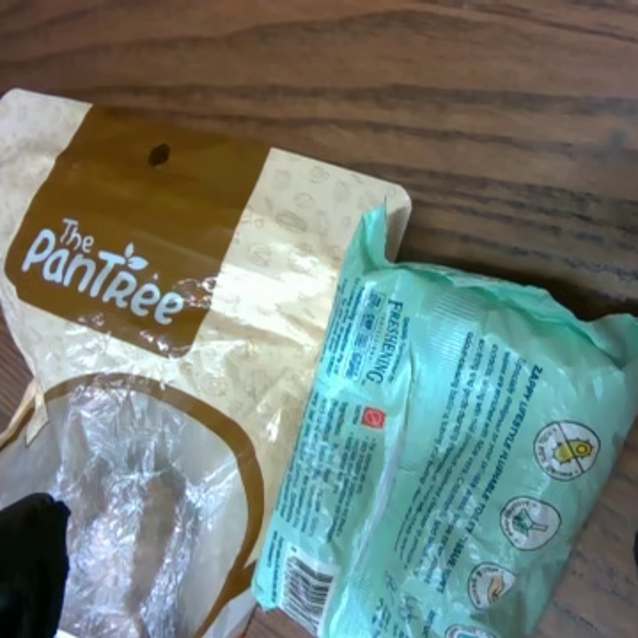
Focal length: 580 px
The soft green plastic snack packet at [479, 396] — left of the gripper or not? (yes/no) no
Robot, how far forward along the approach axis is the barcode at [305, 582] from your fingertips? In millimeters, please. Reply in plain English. Only counting the approach direction, the barcode at [305, 582] is forward of the fingertip plane by 39 millimeters.
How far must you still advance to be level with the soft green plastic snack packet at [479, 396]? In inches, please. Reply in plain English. Along where the gripper points, the separation between its tips and the soft green plastic snack packet at [479, 396] is 1.3 inches.
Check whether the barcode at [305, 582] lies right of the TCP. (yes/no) no
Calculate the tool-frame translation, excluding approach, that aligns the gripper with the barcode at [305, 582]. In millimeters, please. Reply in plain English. To line the gripper up with the barcode at [305, 582] in its own frame, it should move 16 millimeters to the left and 59 millimeters down.
